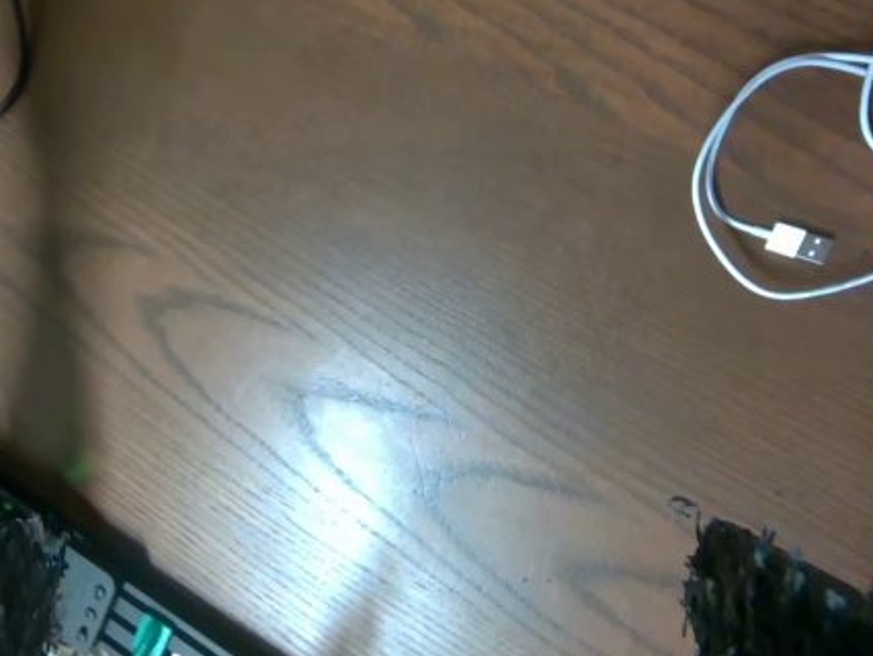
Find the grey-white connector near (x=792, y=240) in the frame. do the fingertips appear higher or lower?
lower

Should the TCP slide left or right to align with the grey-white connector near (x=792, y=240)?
right

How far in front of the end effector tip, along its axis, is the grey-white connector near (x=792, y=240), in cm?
23.7

